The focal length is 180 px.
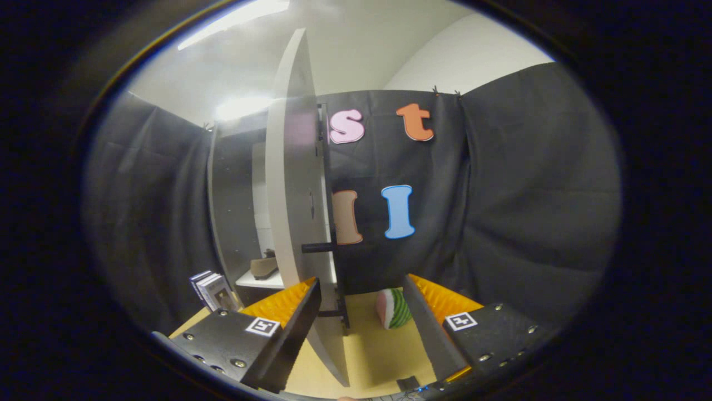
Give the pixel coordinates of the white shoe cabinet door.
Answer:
(292, 183)

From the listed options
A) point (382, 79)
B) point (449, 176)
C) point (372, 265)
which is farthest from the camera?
point (382, 79)

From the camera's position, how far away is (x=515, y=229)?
1.692 feet

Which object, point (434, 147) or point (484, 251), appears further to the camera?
point (434, 147)

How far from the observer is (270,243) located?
2.430 ft

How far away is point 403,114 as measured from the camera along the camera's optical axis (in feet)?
2.688

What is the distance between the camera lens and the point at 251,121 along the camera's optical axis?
421mm

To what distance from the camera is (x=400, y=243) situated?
91.3 cm

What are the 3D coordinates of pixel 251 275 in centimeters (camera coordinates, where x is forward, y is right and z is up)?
(52.7, -39.1, -27.8)

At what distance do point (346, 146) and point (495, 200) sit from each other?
76.4 cm

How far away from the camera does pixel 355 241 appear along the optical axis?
918 mm

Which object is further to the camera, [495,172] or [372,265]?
[372,265]

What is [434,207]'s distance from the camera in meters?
0.847

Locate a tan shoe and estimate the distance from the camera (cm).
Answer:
[264, 268], 50.6 cm

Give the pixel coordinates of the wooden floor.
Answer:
(372, 351)

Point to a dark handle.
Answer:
(319, 247)

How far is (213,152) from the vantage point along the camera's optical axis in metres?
0.394

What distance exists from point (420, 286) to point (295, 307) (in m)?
0.093

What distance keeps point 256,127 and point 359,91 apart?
0.728 m

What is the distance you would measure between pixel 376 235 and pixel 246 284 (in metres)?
0.656

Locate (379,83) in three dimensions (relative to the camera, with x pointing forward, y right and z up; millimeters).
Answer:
(2038, 265, 2062)
